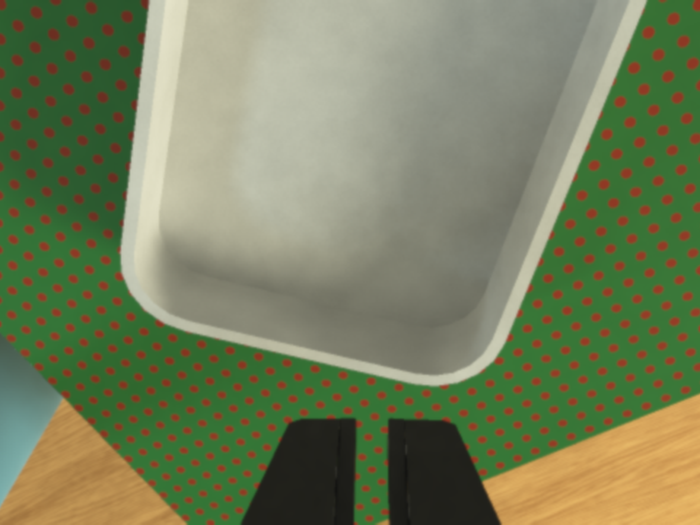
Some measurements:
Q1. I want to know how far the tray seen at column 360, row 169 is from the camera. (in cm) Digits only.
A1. 31.7

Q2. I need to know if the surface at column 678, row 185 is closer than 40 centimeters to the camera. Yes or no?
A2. Yes.

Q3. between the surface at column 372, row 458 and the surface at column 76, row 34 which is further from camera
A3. surface at column 372, row 458

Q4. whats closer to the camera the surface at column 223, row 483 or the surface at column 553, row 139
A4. surface at column 553, row 139

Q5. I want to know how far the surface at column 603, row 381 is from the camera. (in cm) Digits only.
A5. 36.3

